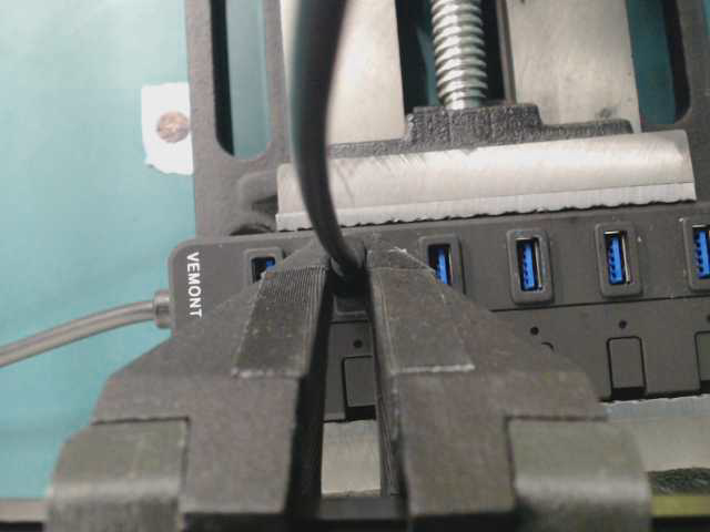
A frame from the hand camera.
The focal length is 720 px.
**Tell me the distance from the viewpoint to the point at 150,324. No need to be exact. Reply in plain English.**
Along the camera's viewing axis, the point at 150,324 is 231 millimeters out.

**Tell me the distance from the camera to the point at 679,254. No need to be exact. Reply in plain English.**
The camera is separated from the point at 679,254 by 171 millimeters.

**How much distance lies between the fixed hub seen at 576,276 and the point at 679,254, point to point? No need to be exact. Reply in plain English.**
The fixed hub seen at 576,276 and the point at 679,254 sit about 25 millimeters from each other.

